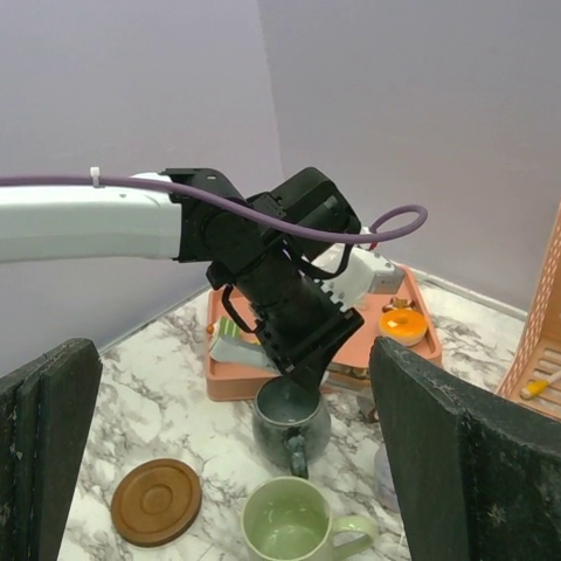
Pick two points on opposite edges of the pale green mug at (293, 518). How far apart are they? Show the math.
True size ≈ 12.3 cm
Endpoints: (241, 518), (368, 518)
Size in pixels = 368 − 241 = 127 px
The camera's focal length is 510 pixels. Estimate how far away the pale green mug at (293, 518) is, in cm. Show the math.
Depth = focal length × true size ÷ size in pixels = 510 × 12.3 ÷ 127 = 49.4 cm
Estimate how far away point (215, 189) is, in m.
0.41
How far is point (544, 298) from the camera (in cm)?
62.4
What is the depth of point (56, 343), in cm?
84.4
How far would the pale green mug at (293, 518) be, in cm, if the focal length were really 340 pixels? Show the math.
Depth = focal length × true size ÷ size in pixels = 340 × 12.3 ÷ 127 = 32.9 cm
